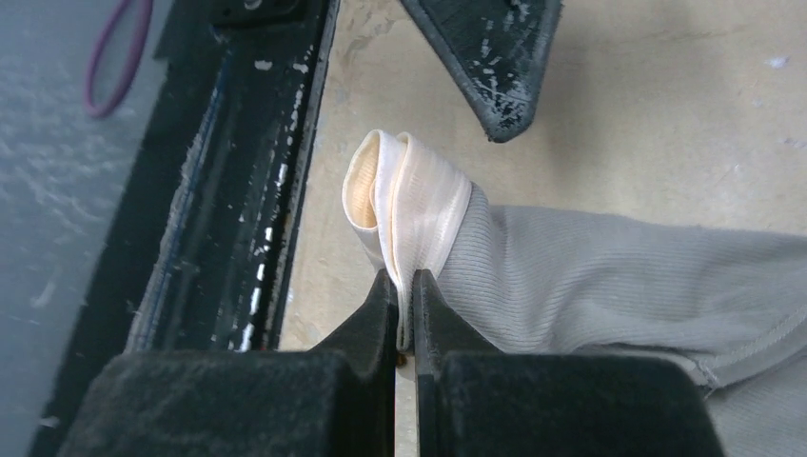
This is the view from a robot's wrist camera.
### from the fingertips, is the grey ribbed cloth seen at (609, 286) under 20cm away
yep

